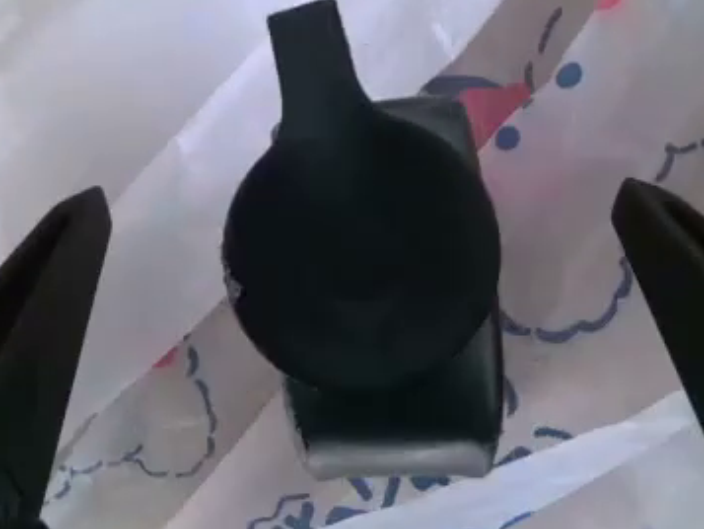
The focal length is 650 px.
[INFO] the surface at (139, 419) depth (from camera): 190mm
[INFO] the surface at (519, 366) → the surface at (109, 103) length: 138mm
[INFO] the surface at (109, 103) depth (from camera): 185mm
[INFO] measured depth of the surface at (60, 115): 184mm
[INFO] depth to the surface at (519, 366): 178mm
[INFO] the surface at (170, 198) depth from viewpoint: 185mm
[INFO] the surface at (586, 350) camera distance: 173mm
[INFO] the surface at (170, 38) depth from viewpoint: 184mm
